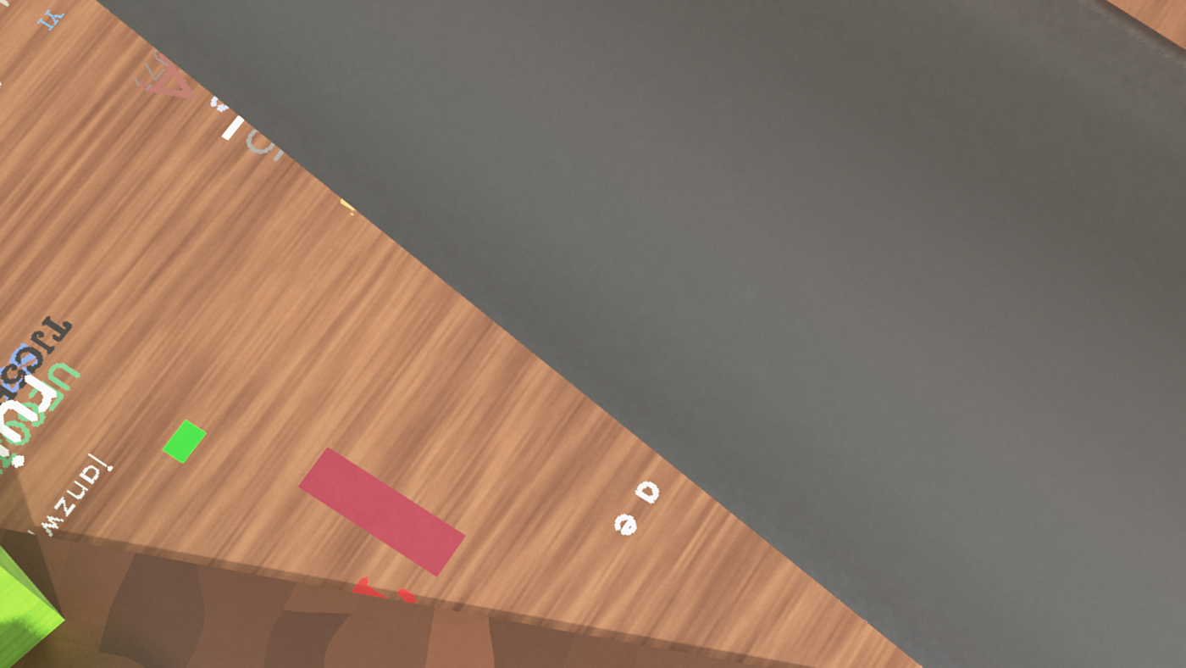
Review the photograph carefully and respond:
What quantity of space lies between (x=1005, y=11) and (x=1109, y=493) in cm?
5.2

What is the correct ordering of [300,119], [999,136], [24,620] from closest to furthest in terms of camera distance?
[999,136]
[300,119]
[24,620]

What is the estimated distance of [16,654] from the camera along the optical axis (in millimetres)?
498

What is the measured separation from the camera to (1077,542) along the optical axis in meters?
0.177

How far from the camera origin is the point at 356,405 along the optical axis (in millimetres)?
528

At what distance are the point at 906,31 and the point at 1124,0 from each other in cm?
40.7

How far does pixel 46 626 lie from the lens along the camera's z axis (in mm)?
499

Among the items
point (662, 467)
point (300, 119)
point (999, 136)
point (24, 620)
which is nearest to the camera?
point (999, 136)

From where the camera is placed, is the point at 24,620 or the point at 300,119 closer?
the point at 300,119

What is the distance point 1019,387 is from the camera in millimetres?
179

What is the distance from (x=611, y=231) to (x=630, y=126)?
0.037 feet

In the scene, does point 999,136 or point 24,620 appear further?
point 24,620

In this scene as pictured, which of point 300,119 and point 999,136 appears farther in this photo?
point 300,119

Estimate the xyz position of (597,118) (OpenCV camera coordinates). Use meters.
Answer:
(0.000, -0.022, 0.197)

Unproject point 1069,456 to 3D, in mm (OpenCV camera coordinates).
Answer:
(44, 11, 176)

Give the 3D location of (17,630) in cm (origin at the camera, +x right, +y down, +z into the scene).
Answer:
(-14.8, 7.6, 48.8)

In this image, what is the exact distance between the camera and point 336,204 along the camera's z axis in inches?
21.70

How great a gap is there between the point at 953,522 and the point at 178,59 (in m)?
0.117

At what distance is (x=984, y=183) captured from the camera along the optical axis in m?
0.183

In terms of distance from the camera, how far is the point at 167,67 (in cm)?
57.0

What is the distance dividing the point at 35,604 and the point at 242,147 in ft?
0.493

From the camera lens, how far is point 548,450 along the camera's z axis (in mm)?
521
